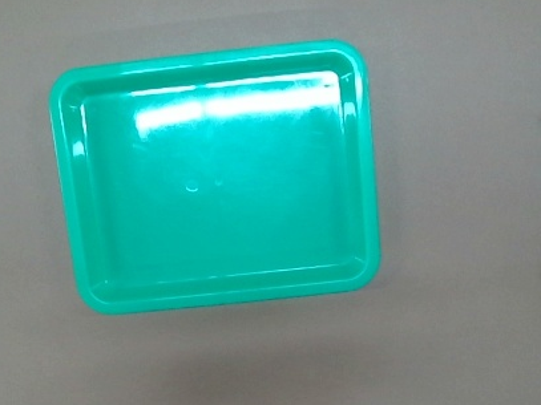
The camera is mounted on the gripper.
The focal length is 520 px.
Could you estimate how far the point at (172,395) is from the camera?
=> 0.582 metres
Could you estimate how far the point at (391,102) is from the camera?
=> 0.577 metres
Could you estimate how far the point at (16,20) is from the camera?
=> 0.558 metres
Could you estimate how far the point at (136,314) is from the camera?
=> 0.576 metres
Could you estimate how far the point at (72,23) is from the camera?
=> 0.561 metres
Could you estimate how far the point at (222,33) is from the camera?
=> 0.567 metres
